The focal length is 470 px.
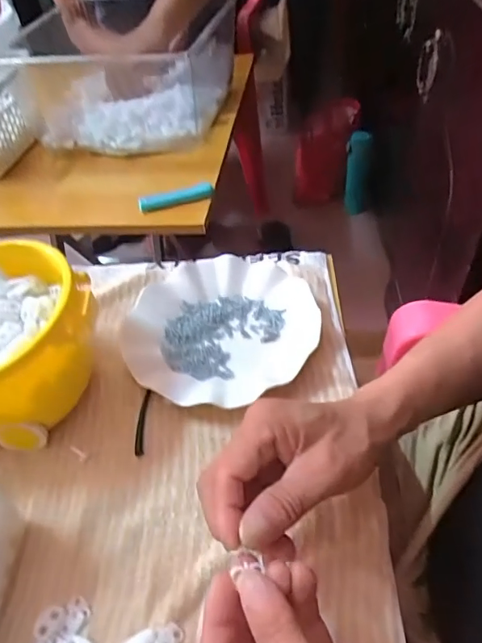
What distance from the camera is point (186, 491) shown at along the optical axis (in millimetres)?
352

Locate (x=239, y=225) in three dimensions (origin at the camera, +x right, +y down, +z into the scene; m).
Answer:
(-0.004, -0.282, 1.444)

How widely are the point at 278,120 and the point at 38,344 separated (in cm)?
195.1

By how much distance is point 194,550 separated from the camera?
12.68 inches

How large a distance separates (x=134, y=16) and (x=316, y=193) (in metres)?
0.721

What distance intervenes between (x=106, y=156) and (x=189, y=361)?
1.476 feet

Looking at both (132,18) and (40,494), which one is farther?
(132,18)

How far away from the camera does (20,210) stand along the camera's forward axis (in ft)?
2.480

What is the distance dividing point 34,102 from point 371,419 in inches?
27.57

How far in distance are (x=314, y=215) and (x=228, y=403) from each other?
1.231 m

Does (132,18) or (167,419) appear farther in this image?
(132,18)

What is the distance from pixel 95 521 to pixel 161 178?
0.506 meters

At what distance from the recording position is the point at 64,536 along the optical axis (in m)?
0.338

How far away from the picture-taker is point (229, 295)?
48.7cm

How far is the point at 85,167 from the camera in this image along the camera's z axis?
756 millimetres

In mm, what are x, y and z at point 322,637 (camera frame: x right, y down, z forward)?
(44, 172, 239)

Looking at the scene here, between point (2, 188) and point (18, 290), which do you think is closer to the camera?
point (18, 290)

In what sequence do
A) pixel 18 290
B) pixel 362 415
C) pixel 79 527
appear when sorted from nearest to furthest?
pixel 362 415, pixel 79 527, pixel 18 290

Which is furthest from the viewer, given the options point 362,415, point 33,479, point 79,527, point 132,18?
point 132,18

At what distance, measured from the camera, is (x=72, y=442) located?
15.36 inches

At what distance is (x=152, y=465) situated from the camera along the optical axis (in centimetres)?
36.8

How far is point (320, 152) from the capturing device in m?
1.313

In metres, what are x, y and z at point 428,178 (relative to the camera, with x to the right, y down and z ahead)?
(0.596, -0.448, 1.545)
